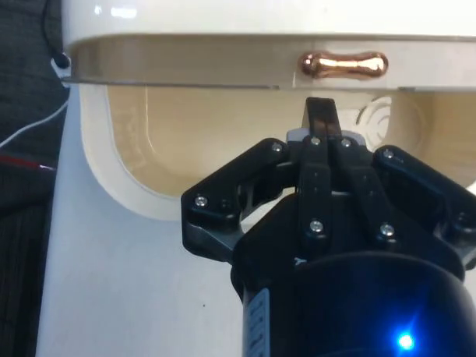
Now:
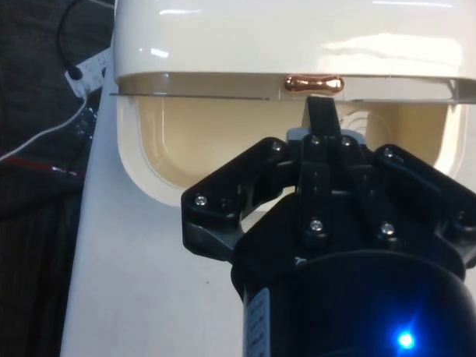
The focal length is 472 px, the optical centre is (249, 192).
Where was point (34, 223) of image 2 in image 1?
[18, 224]
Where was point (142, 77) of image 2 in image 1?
[99, 45]
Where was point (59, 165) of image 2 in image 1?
[48, 163]
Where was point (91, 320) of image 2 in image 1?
[64, 350]
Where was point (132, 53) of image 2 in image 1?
[85, 10]
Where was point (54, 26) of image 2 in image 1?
[38, 10]
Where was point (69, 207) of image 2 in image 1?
hidden
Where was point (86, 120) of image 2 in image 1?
hidden
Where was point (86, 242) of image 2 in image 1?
[57, 257]
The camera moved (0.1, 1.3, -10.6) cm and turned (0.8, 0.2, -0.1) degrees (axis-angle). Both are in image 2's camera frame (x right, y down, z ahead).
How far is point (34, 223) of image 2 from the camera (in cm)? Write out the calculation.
Match in image 1: (18, 224)
Lens distortion: small
Corrected for the turn = (18, 224) rotated by (-0.8, -0.2, 0.1) degrees = (16, 230)
Disparity in x = 16 - 34 = -18 px
Pixels from centre = 16 - 249 = -233 px
Depth = (focal length * move right - pixels from centre * move ahead) / disparity = (472 * 0.1 - (-233) * (-10.6)) / (-18) = (47.2 - 2469.8) / (-18) = -2422.6 / (-18) = 134.6 cm
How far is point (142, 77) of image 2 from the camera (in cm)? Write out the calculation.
Match in image 1: (99, 45)
Lens distortion: small
Corrected for the turn = (99, 45) rotated by (-0.8, -0.2, 0.1) degrees = (98, 52)
Disparity in x = 98 - 142 = -44 px
Pixels from centre = 98 - 249 = -151 px
Depth = (focal length * move right - pixels from centre * move ahead) / disparity = (472 * 0.1 - (-151) * (-10.6)) / (-44) = (47.2 - 1600.6) / (-44) = -1553.4 / (-44) = 35.3 cm
